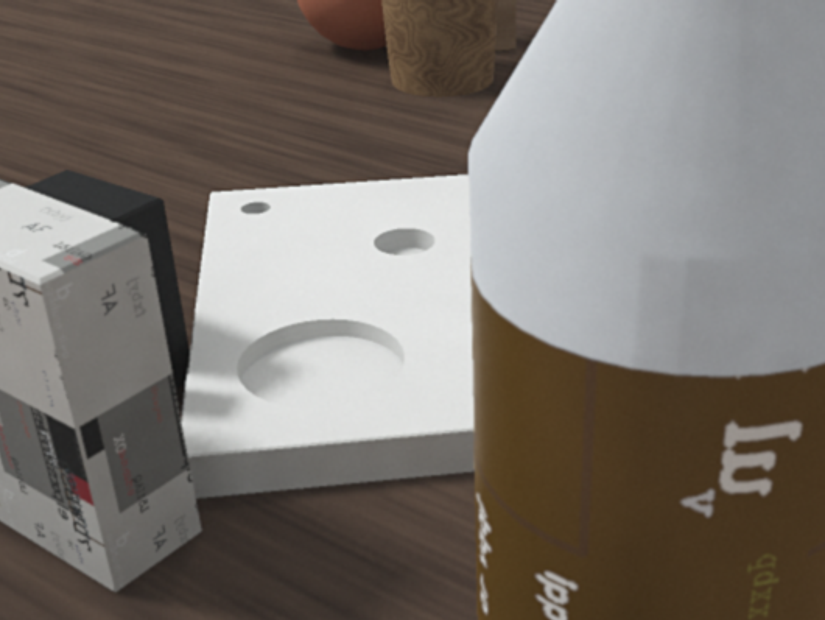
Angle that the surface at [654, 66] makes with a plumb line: 30 degrees
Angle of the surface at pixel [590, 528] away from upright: 0 degrees
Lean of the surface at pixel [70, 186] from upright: 90 degrees
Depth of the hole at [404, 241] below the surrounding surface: 0.3 inches
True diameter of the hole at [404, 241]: 0.8 inches
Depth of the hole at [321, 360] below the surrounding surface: 0.2 inches
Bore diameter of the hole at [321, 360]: 1.8 inches
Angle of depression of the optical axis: 30 degrees
